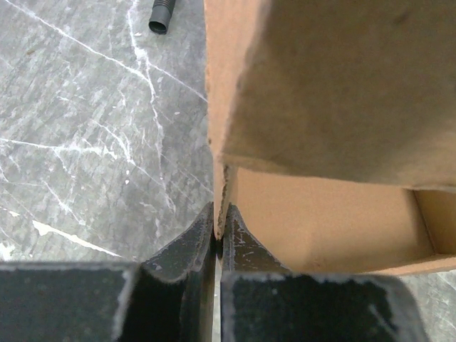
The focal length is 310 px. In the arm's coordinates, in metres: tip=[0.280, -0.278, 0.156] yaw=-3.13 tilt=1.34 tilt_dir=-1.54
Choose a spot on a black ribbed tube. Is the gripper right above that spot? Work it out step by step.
Black ribbed tube: at (159, 19)
Where the gripper would land: (241, 261)
Offset right in the image ≈ -0.101 m
Offset up in the image ≈ 0.286 m
Image right, in the arm's axes = (cos(yaw), sin(yaw)) = (cos(-3.13), sin(-3.13)) = (-1.000, -0.012)
Image up, in the arm's axes = (-sin(yaw), cos(yaw)) = (0.012, -1.000)
Move = offset right × image right + offset up × image up = -0.101 × (-1.000, -0.012) + 0.286 × (0.012, -1.000) = (0.104, -0.285) m
Target = tip + move = (0.280, -0.278) + (0.104, -0.285) = (0.384, -0.563) m
Distance to move = √(0.104² + (-0.285)²) = 0.303 m
Lined up (within 0.02 m)? 0.303 ≥ 0.02, so no
